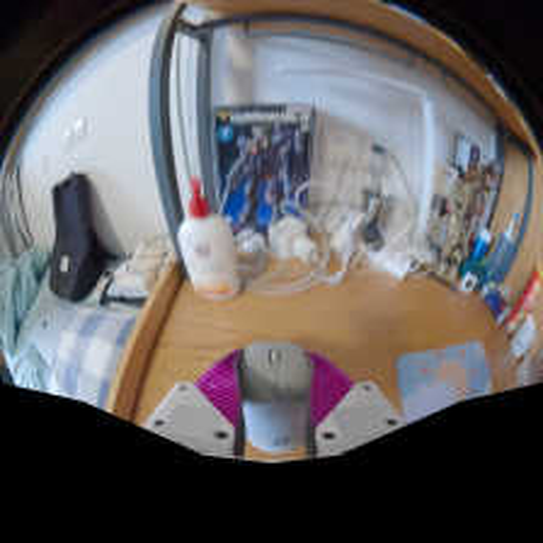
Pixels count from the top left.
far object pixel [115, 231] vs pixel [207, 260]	pixel [115, 231]
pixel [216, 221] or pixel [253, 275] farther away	pixel [253, 275]
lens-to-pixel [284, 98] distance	13.2 inches
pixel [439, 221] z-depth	15.6 inches
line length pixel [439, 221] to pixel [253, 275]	18.8 inches
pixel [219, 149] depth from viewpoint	14.0 inches
